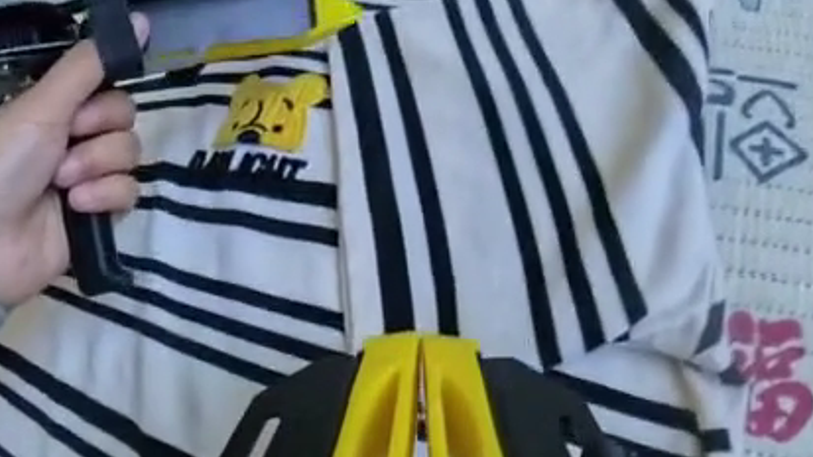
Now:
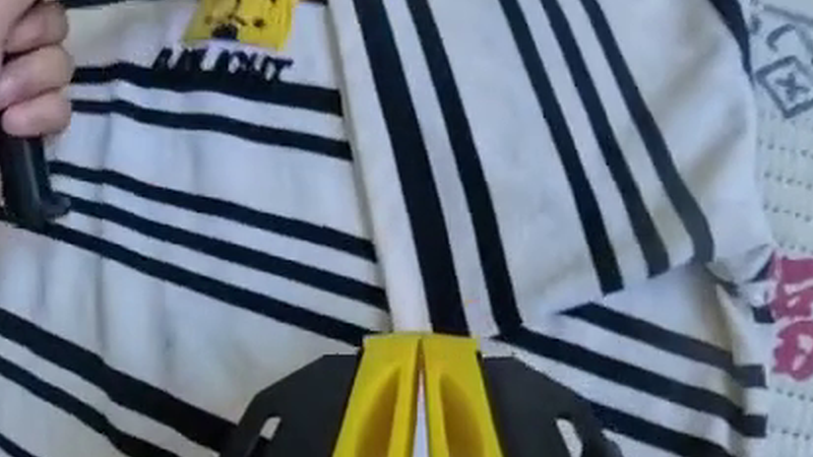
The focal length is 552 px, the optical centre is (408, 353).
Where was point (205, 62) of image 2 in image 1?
[232, 163]
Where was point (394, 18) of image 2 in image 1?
[386, 118]
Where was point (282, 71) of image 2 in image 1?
[297, 171]
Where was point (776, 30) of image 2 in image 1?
[751, 97]
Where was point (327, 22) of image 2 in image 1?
[331, 124]
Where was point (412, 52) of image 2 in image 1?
[398, 148]
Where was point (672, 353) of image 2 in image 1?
[639, 418]
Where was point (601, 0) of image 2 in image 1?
[569, 91]
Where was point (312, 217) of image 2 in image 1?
[315, 300]
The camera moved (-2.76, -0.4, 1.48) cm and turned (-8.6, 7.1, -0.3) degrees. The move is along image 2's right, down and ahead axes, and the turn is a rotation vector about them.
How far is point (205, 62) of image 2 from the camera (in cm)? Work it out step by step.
Match in image 1: (232, 163)
Lens distortion: too large to triangulate
Depth: about 20.3 cm
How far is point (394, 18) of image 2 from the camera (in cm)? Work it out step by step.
Match in image 1: (386, 118)
Lens distortion: too large to triangulate
Depth: about 18.7 cm
